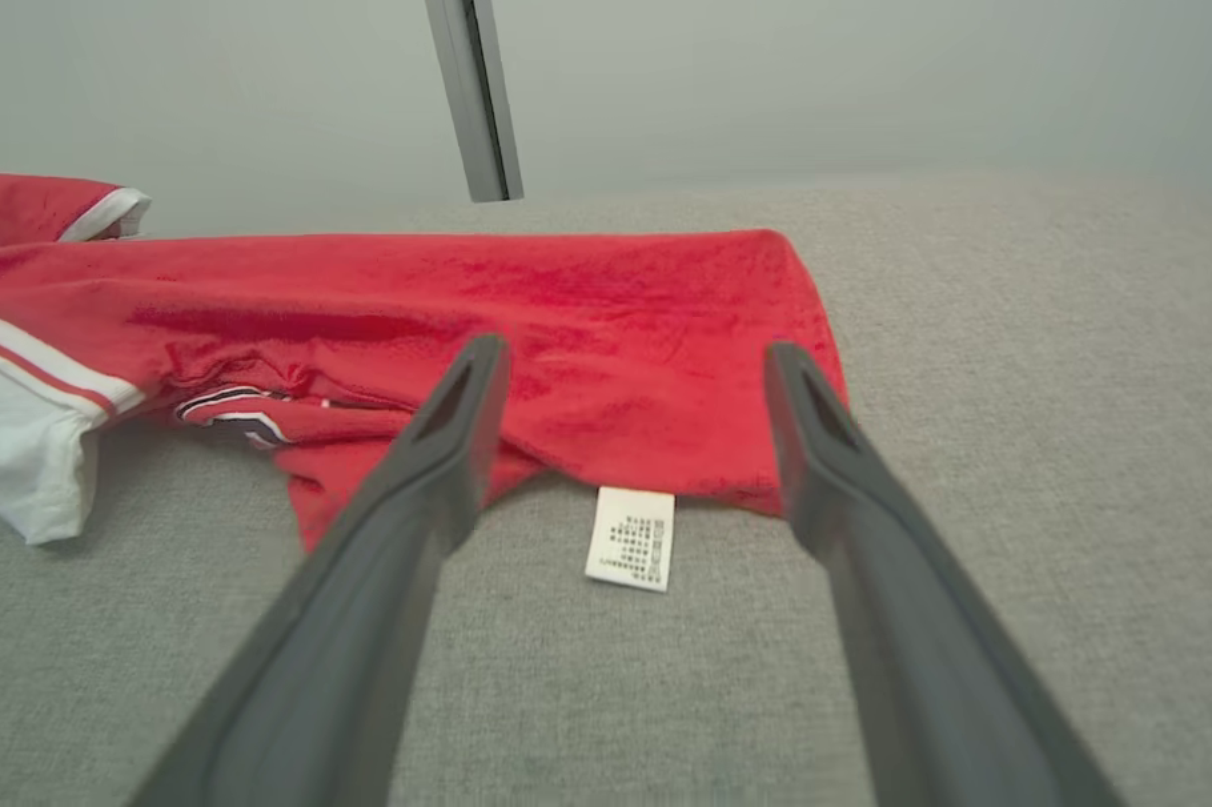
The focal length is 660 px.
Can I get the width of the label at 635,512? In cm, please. 2.5 cm
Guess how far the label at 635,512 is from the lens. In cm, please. 21.0 cm
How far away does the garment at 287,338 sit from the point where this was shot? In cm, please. 24.5 cm
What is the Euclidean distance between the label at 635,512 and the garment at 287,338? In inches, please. 5.8 in
